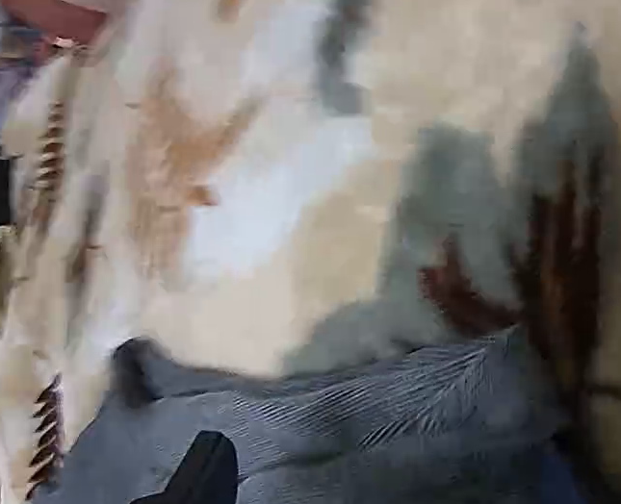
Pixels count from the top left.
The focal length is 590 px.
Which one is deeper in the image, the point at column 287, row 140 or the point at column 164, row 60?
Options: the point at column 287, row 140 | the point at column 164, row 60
the point at column 164, row 60
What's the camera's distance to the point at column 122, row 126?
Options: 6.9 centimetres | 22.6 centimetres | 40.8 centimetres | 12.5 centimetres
40.8 centimetres
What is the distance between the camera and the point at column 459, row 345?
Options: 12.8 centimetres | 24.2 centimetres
12.8 centimetres
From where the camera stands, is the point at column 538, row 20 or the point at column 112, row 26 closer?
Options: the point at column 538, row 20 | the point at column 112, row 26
the point at column 538, row 20
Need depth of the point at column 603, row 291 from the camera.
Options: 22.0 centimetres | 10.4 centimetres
10.4 centimetres
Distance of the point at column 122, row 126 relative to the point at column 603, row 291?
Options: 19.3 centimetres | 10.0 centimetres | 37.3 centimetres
37.3 centimetres
